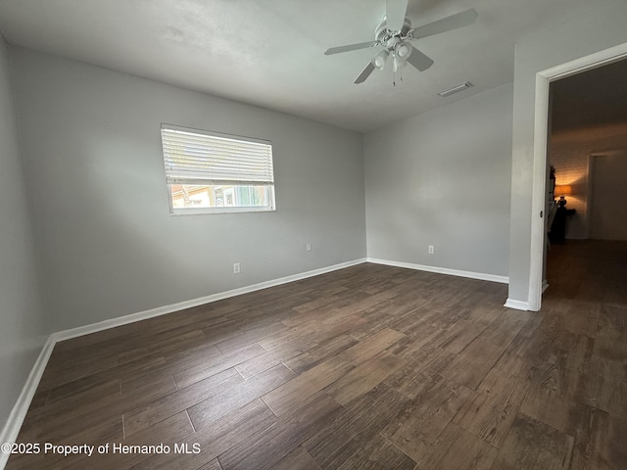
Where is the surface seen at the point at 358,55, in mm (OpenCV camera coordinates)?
(414, -1670, 2168)

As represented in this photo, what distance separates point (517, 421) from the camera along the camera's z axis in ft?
3.71

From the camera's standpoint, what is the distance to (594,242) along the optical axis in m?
5.52

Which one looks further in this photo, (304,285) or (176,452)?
(304,285)

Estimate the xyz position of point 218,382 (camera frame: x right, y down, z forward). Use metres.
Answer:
(-0.61, 0.96, 1.51)

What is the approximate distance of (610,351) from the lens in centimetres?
161

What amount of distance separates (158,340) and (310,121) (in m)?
3.55

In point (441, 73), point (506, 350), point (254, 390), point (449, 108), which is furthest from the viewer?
point (449, 108)

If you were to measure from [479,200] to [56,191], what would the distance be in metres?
4.75

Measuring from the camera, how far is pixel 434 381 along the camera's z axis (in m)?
1.42

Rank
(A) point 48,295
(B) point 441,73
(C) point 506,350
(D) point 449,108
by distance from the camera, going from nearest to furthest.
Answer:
(C) point 506,350
(A) point 48,295
(B) point 441,73
(D) point 449,108

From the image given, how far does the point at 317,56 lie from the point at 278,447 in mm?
2878

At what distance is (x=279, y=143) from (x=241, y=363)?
291 centimetres

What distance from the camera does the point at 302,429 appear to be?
3.77ft

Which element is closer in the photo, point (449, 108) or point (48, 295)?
point (48, 295)

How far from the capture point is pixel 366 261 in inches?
188

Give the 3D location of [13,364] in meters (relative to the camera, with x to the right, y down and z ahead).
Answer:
(-1.71, 0.74, 1.33)

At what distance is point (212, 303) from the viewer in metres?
2.88

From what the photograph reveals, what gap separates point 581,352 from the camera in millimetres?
1606

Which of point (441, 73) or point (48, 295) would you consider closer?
point (48, 295)

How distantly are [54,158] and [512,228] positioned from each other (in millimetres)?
4333

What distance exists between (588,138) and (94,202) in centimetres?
958

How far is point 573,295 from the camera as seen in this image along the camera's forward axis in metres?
2.56
